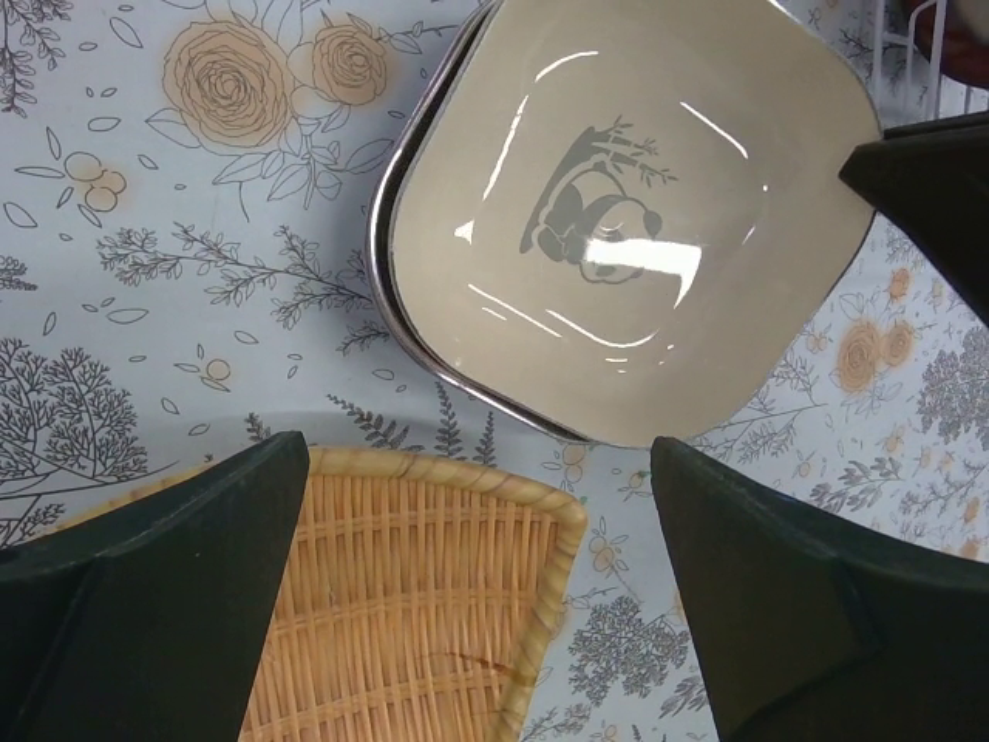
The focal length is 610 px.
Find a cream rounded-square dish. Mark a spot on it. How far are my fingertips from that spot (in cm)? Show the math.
Where the fingertips would meet: pixel (476, 450), depth: about 14.9 cm
Cream rounded-square dish: pixel (626, 217), depth: about 22.3 cm
Ahead = object depth - fingertip depth = 22.3 - 14.9 = 7.4 cm
Right of the fingertips: about 5.4 cm
Down from the fingertips: about -7.7 cm
Straight-line distance = sqrt(ahead^2 + right^2 + down^2) = sqrt(7.4^2 + 5.4^2 + (-7.7)^2) = 12.0 cm
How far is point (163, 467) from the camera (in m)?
0.203
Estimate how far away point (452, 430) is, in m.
0.250
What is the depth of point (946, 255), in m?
0.176
